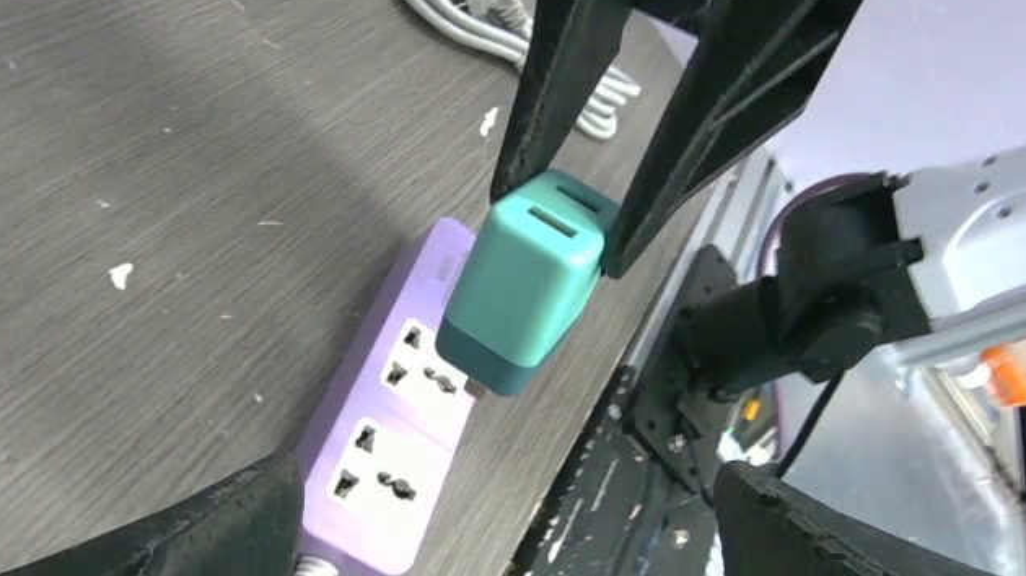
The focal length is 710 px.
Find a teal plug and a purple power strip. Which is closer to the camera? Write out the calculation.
Teal plug: at (530, 275), depth ≈ 15.6 cm
Purple power strip: at (381, 436), depth ≈ 25.7 cm
Compare the depths: 15.6 < 25.7
Closer: teal plug
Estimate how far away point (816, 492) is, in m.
0.52
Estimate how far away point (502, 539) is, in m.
0.32
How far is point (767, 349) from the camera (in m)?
0.41
